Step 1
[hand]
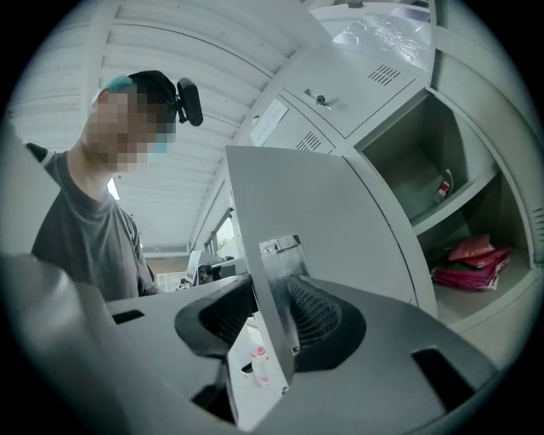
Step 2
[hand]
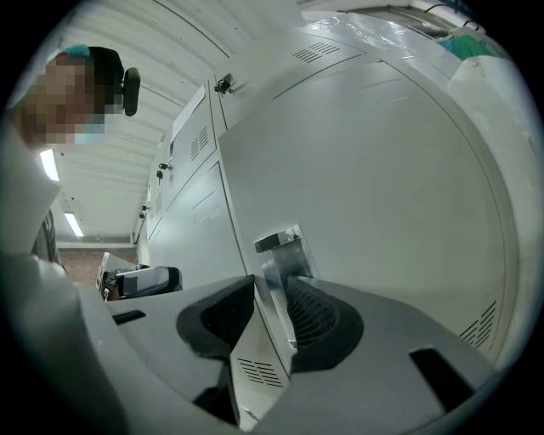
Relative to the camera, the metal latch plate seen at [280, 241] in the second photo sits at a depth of 0.1m.
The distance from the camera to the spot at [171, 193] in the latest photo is 0.3m.
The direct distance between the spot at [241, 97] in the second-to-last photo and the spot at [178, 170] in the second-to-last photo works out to 1.4m.
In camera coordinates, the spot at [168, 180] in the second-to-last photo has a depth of 1.8m.
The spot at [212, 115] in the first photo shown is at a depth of 1.2m.
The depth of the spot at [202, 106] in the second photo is 0.3m.
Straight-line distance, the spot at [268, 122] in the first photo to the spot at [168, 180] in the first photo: 2.1m.
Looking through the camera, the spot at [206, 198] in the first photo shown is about 2.4m away.
